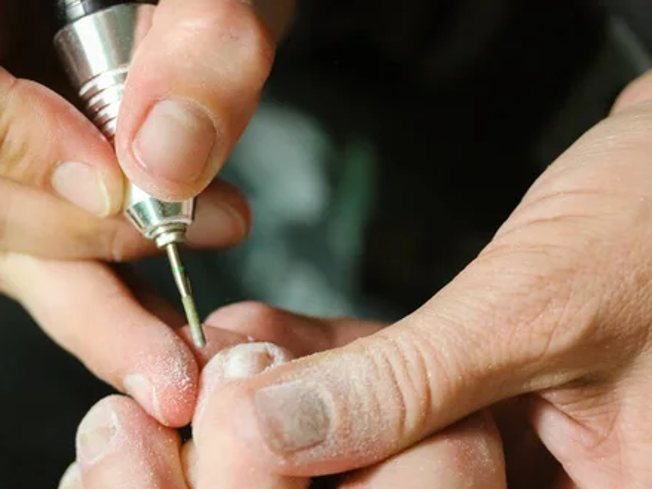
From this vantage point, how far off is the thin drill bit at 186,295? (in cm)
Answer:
Roughly 26 cm from the viewpoint.
